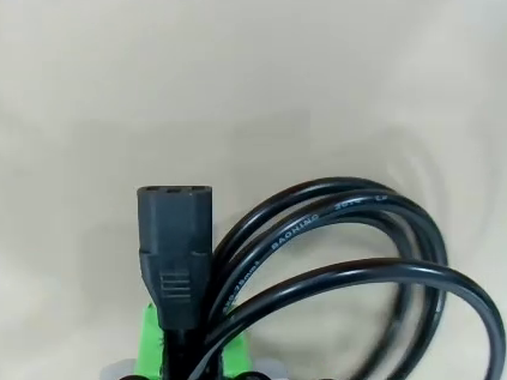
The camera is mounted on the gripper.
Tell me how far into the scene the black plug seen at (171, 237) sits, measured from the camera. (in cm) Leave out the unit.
12.4
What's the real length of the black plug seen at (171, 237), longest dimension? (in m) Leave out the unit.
0.044
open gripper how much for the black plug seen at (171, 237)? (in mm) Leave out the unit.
21
